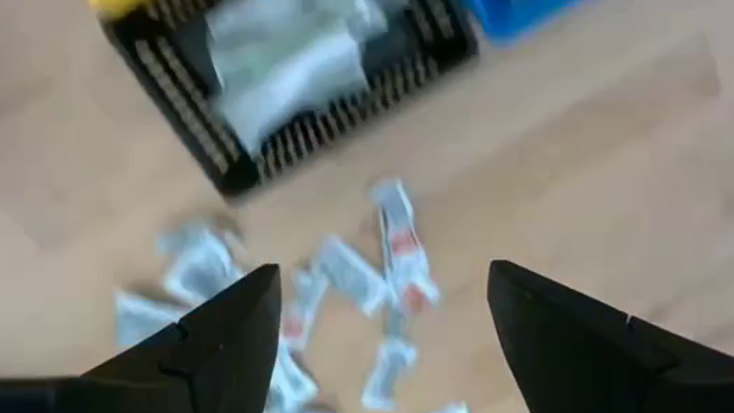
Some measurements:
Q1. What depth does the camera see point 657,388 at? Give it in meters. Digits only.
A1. 0.059

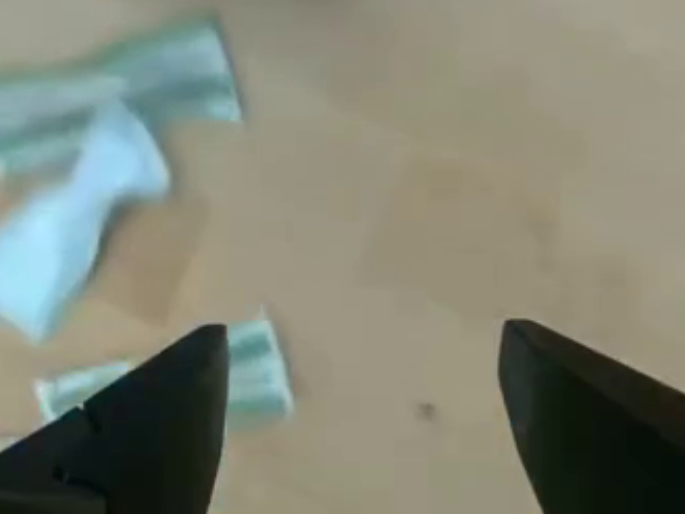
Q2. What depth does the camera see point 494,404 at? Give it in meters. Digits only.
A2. 0.227

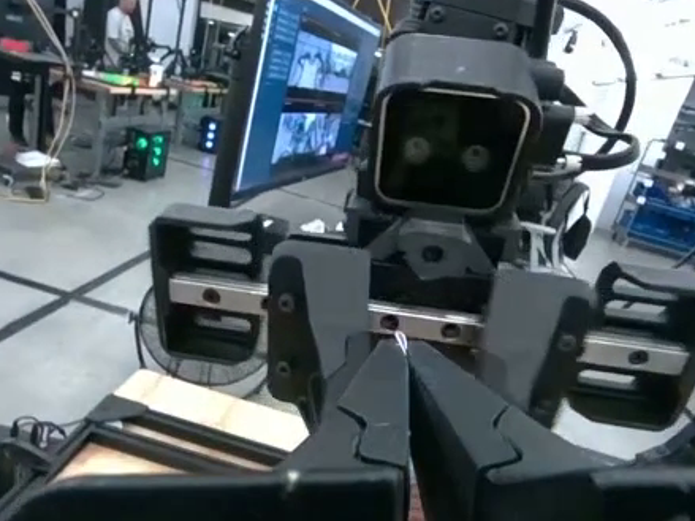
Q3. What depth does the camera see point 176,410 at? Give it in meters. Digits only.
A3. 0.757

